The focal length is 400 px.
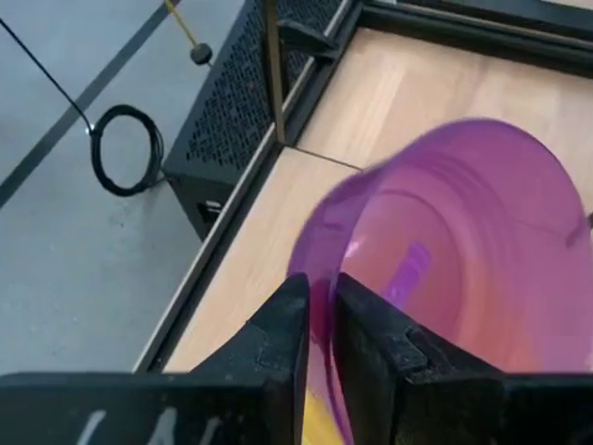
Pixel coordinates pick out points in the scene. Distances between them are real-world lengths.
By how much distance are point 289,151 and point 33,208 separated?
52.75 inches

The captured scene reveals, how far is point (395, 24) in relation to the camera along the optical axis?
0.398 meters

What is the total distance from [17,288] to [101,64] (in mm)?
916

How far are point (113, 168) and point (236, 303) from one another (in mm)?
1261

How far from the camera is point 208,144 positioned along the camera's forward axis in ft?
2.216

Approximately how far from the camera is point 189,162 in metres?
0.660

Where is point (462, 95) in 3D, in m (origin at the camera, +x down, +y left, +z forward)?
(-0.114, -0.149, 0.363)

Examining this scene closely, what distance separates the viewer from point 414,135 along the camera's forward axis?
345mm

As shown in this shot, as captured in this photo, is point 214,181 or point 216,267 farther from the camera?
point 214,181

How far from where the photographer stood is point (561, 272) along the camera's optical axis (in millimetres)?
150

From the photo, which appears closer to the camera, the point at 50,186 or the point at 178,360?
the point at 178,360

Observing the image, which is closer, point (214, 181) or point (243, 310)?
point (243, 310)

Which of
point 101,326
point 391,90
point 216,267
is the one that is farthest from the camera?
point 101,326

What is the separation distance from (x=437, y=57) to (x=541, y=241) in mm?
287

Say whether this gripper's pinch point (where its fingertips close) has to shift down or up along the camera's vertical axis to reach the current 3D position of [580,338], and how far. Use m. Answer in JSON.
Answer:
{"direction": "down", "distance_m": 0.021}

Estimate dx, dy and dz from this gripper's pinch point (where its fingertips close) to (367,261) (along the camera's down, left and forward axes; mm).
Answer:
(-6, -18, 34)

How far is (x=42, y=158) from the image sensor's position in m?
1.394

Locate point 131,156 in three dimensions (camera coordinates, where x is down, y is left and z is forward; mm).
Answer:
(-225, 563, 1350)

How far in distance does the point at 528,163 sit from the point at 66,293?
130.4 centimetres

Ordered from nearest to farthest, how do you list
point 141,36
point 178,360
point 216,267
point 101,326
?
point 178,360, point 216,267, point 101,326, point 141,36

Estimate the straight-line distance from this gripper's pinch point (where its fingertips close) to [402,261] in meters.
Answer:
0.052

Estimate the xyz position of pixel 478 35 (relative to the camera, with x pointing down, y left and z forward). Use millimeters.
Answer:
(-179, -174, 385)

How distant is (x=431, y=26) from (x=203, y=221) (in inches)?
21.36

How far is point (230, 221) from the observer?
0.918 ft

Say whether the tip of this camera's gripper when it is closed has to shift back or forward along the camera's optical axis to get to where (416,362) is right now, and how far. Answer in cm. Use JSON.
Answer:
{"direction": "back", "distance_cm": 4.7}

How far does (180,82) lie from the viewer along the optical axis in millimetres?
1506

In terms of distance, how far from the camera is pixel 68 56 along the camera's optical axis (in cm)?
160.1
